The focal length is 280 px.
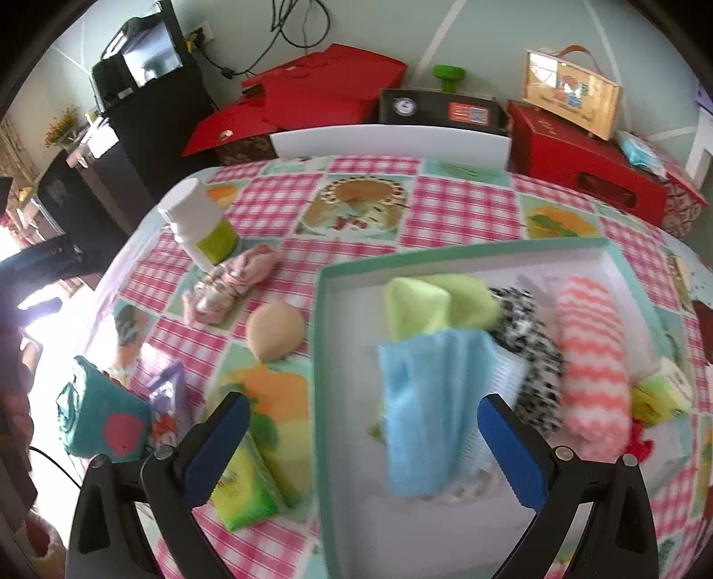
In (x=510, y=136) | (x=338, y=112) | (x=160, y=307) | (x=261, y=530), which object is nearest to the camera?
(x=261, y=530)

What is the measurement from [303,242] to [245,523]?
25.8cm

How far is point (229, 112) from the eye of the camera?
1.572 feet

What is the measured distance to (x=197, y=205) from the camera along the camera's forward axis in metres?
0.209

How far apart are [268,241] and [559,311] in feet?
0.959

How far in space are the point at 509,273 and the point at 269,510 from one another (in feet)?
0.847

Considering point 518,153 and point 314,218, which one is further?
point 518,153

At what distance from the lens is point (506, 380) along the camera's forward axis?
11.6 cm

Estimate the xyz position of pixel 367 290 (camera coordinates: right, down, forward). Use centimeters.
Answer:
(0.5, -2.0, 22.6)

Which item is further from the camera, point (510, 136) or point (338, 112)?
point (338, 112)

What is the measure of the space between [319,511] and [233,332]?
17.0 cm

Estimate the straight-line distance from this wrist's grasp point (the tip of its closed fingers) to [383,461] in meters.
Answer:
0.064

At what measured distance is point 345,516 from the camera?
13.9 cm

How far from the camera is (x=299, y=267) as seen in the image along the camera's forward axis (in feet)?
0.849

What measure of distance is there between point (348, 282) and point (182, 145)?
70.7 cm

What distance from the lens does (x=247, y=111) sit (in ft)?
1.490

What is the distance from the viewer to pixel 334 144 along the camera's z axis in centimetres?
39.4

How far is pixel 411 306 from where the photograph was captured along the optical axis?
0.631 feet

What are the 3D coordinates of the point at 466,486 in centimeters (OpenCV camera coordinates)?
(6.6, 10.8, 13.8)

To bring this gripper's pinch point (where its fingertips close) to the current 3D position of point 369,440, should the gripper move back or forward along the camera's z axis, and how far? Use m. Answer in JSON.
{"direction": "forward", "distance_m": 0.036}

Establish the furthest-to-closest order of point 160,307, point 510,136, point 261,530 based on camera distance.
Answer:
point 510,136 > point 160,307 > point 261,530

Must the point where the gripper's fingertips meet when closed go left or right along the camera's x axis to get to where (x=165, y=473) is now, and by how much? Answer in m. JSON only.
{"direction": "left", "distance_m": 0.056}

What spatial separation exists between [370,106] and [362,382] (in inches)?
15.86

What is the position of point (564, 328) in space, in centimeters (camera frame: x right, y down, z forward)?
(13.1, 0.9, 14.2)

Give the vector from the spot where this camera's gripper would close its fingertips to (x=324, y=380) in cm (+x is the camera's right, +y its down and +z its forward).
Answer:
(-2.6, 0.7, 4.9)

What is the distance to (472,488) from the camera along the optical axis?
13.6 centimetres

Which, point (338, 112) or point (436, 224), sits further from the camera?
point (338, 112)
